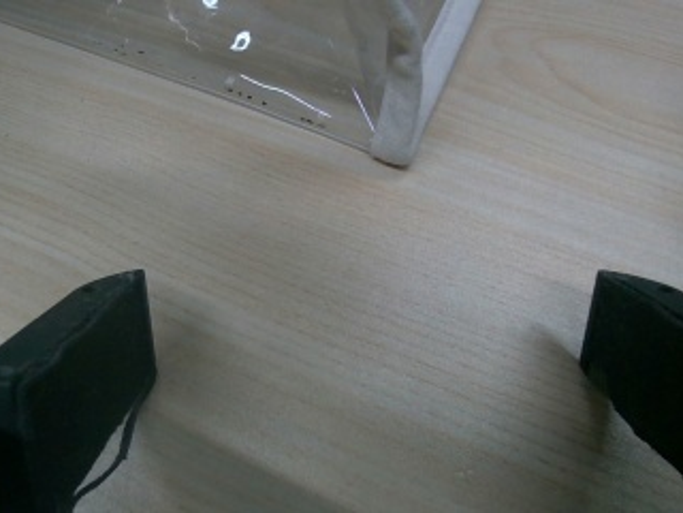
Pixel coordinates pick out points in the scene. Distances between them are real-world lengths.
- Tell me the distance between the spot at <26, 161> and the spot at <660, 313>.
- approximately 0.141 m
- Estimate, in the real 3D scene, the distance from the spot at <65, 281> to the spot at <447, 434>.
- approximately 0.088 m
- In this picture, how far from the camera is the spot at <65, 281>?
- approximately 0.102 m
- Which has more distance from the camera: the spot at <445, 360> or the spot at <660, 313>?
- the spot at <445, 360>
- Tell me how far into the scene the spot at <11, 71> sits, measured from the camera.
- approximately 0.132 m
